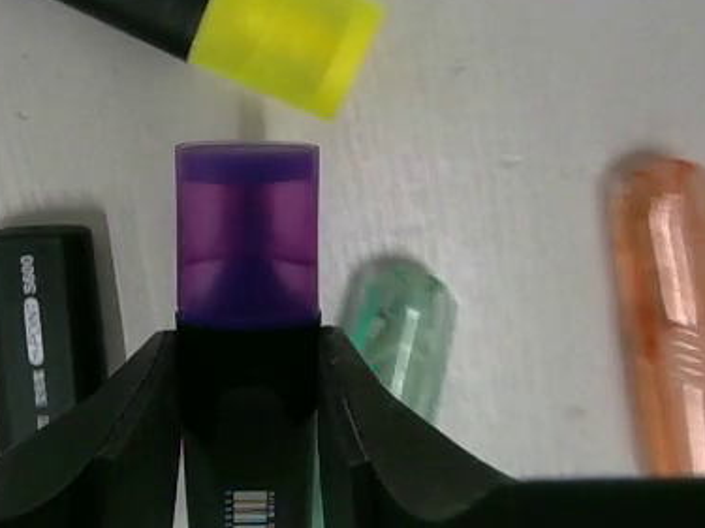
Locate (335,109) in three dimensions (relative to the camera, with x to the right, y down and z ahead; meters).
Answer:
(-0.004, -0.031, 0.149)

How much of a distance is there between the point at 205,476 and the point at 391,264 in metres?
0.066

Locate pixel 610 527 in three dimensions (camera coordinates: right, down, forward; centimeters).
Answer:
(1.1, 1.2, 3.4)

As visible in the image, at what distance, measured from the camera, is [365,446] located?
0.288ft

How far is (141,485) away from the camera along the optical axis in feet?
0.288

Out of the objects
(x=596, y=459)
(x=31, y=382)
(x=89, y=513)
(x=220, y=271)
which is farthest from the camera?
(x=596, y=459)

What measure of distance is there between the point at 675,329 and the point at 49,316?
0.138 metres

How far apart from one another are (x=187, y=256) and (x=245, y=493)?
0.044 m

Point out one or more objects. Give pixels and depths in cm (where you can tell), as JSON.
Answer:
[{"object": "purple cap", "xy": [249, 228], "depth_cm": 12.0}, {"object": "pale green clear cap", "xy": [401, 329]}, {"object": "orange clear pen", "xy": [689, 318]}]

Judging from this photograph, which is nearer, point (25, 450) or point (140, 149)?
point (25, 450)

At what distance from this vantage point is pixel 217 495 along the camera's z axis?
131 millimetres

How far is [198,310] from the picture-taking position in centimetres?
12.3

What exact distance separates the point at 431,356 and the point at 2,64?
0.116 m

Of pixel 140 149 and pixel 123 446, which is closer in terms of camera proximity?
pixel 123 446

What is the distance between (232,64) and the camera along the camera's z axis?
0.142m

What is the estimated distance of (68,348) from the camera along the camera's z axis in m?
0.154

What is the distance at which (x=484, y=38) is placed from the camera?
6.40 inches

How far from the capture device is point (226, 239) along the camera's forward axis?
0.394ft
